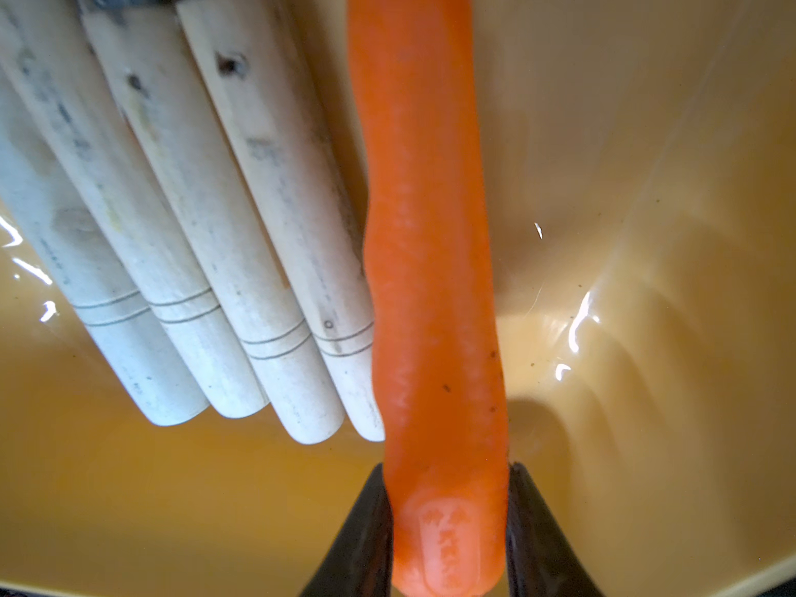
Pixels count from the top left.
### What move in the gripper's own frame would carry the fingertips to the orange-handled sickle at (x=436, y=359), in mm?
left by 2 millimeters; up by 43 millimeters; back by 5 millimeters

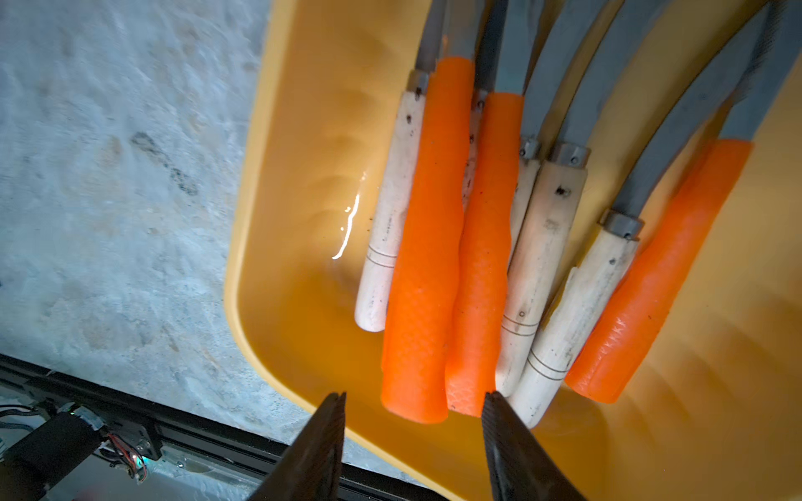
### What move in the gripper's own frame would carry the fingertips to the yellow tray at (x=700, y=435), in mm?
right by 149 millimeters; down by 58 millimeters; forward by 28 millimeters

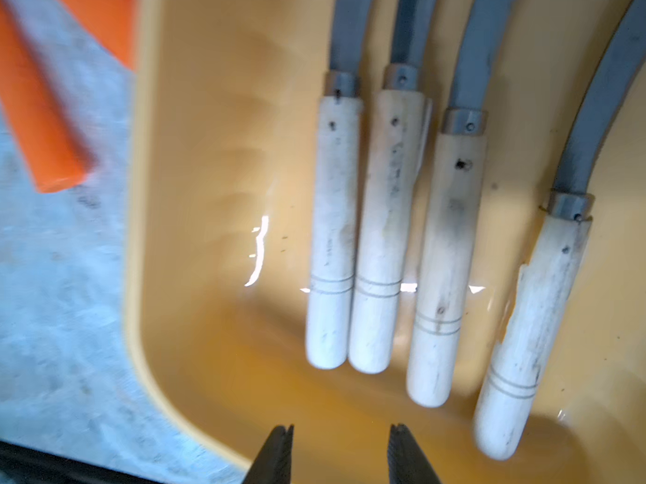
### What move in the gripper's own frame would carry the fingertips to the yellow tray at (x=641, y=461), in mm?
right by 144 millimeters; down by 56 millimeters; forward by 32 millimeters

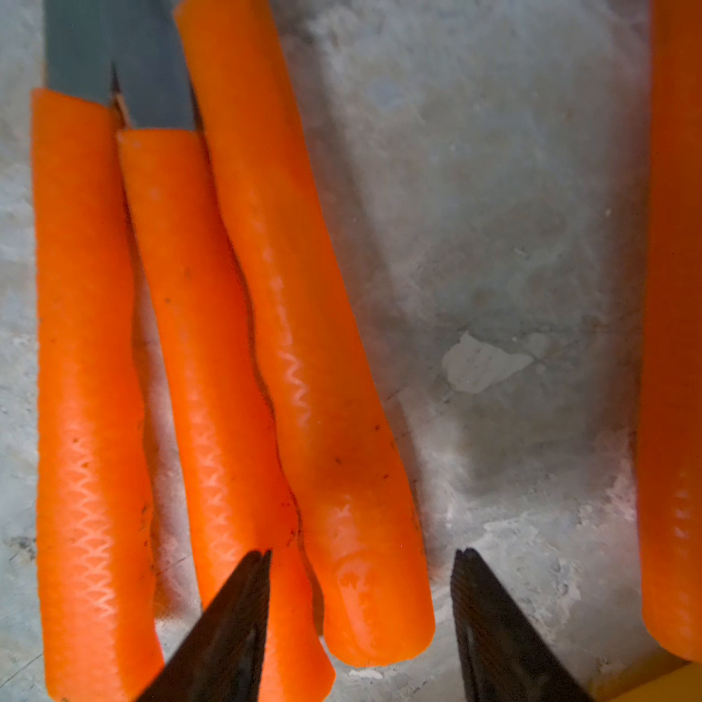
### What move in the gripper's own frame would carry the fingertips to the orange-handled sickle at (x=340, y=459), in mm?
left by 3 millimeters; up by 28 millimeters; forward by 6 millimeters

